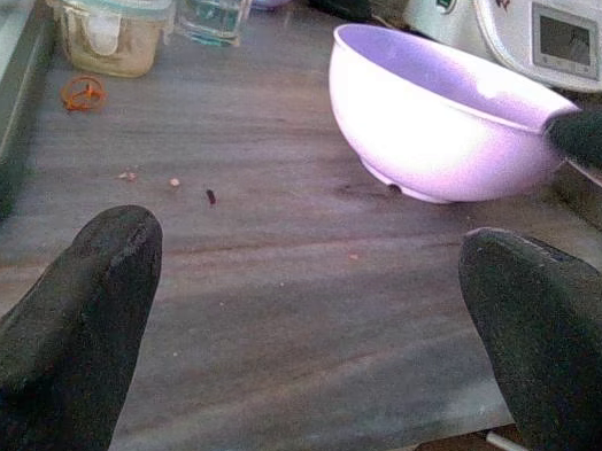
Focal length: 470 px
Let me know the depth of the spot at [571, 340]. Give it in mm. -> 69 millimeters or so.
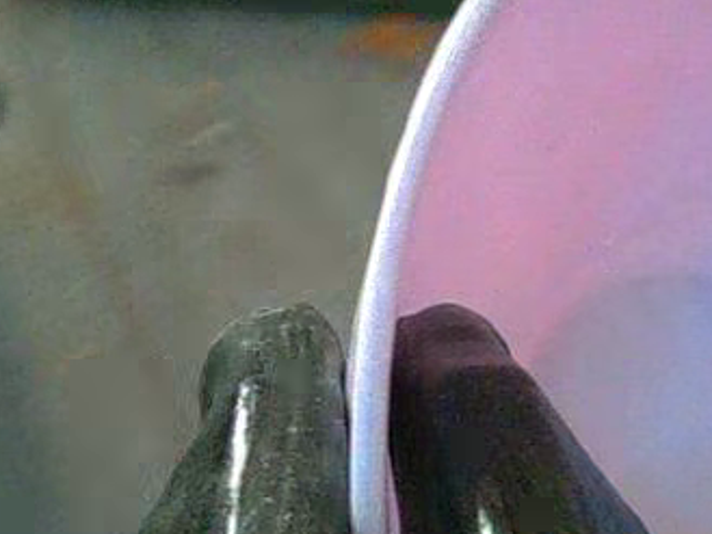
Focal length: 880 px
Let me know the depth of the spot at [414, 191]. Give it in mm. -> 83 millimeters or so.
